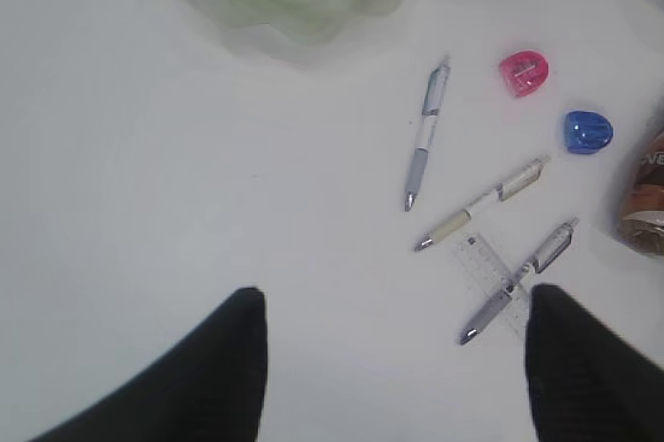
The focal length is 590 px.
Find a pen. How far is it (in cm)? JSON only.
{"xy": [528, 175], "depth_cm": 51.1}
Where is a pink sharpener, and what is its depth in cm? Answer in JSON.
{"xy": [526, 69], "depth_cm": 53.1}
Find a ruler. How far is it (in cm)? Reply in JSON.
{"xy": [486, 271], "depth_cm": 49.0}
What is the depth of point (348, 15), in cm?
53.0
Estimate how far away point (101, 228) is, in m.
0.462
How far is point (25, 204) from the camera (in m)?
0.459
